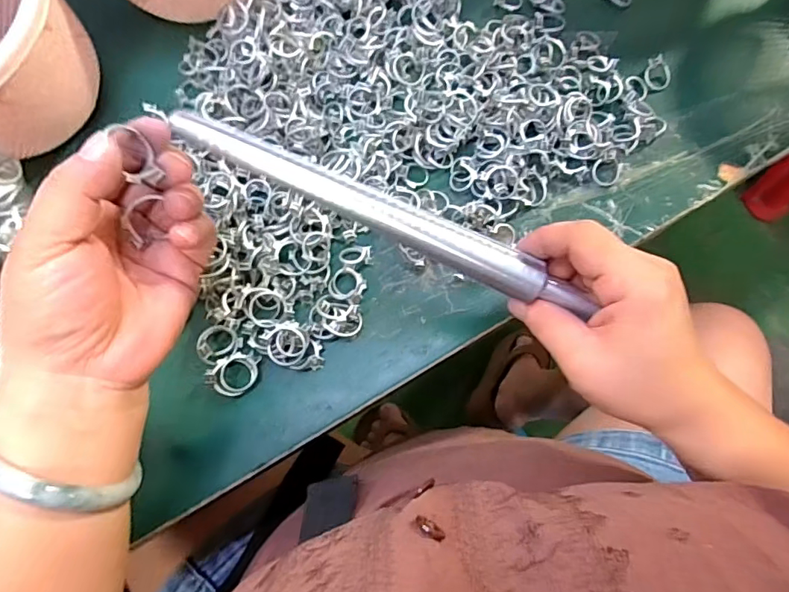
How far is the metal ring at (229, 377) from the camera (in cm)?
30.5
